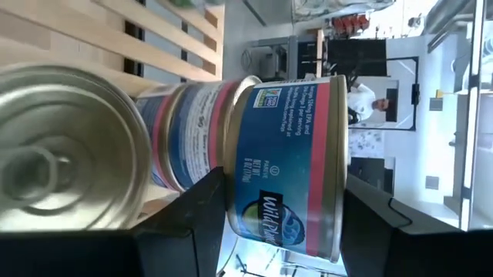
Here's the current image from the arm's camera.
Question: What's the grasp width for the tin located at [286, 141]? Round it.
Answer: About 2 inches, judging by the image.

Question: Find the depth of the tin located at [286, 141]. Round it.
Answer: 4 inches from the camera.

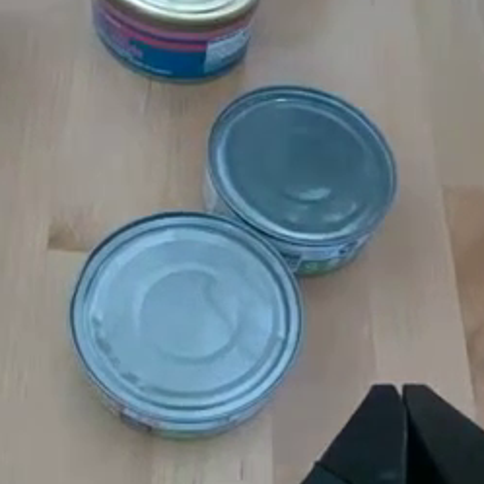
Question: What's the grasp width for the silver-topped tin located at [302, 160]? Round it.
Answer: About 3 inches, judging by the image.

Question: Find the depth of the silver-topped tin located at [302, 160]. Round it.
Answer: 11 inches from the camera.

